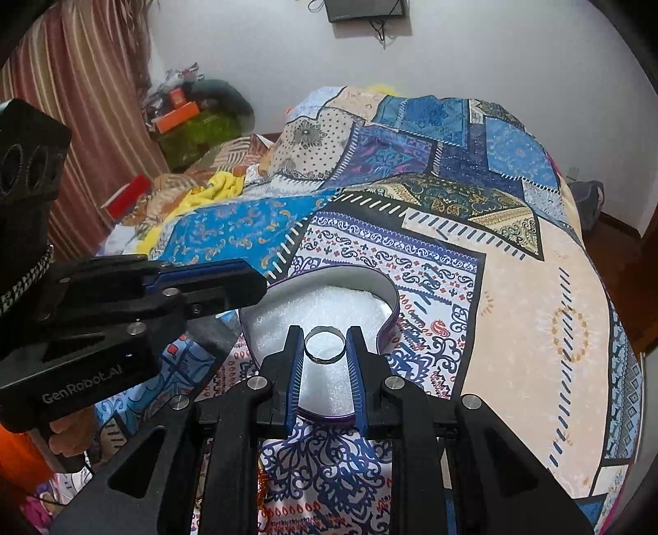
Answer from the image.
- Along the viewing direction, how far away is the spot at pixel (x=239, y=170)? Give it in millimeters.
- approx. 827mm
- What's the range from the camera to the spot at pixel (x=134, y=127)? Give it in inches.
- approx. 47.7in
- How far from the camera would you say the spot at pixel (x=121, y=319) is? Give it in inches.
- approx. 2.7in
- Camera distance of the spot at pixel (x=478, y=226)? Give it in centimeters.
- approx. 21.2cm
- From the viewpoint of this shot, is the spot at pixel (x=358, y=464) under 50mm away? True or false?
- false
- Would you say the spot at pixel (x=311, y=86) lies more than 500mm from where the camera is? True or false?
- true
